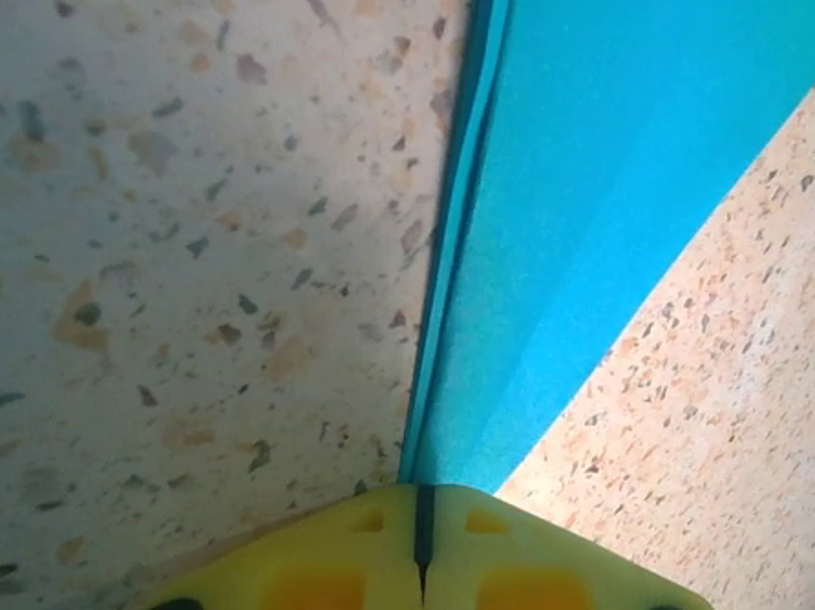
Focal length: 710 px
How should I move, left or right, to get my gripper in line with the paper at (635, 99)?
Right
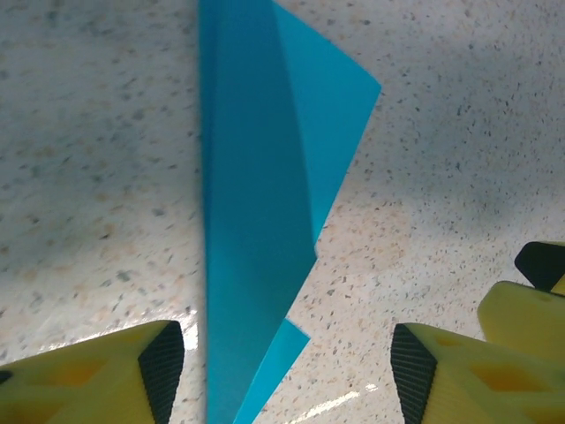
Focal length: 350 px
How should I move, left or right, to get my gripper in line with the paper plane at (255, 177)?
Left
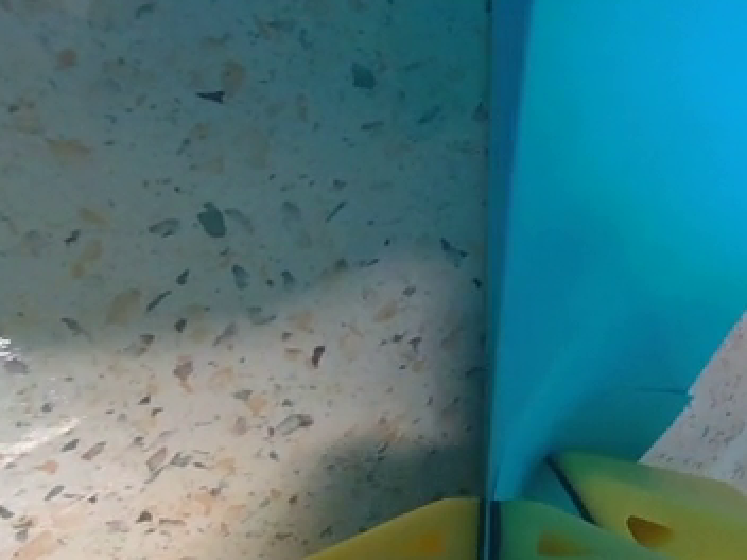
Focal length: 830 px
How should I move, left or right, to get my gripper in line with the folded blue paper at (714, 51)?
Right
